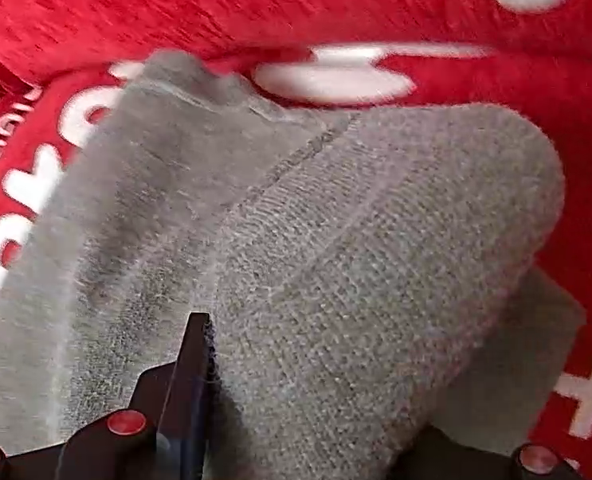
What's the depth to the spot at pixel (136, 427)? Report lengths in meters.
0.073 m.
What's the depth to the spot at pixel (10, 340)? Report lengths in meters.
0.172 m.
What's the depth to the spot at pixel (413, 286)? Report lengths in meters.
0.085 m.
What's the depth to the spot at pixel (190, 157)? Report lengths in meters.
0.189 m.
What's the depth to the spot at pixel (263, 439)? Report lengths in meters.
0.079 m.
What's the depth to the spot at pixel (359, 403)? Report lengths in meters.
0.076 m.
